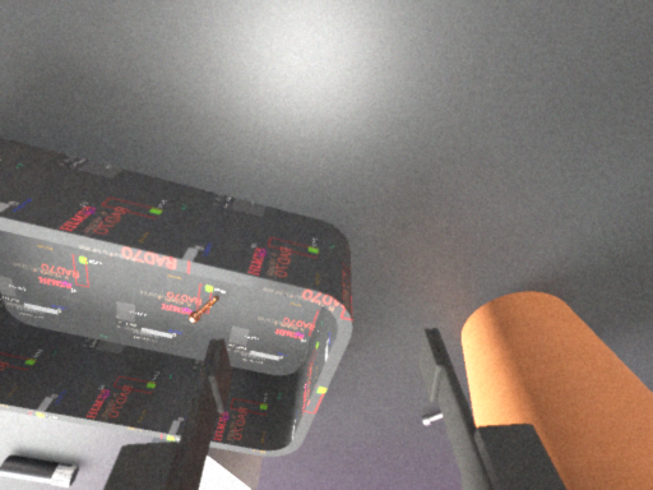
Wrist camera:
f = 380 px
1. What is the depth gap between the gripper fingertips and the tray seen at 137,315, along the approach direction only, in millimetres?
63 mm
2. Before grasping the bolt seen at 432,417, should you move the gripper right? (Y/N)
Y
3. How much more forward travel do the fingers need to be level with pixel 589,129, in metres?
0.049 m
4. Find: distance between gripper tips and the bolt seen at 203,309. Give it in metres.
0.087 m
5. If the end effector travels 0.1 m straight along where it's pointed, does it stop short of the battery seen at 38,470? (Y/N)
N
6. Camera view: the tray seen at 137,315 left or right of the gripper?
left
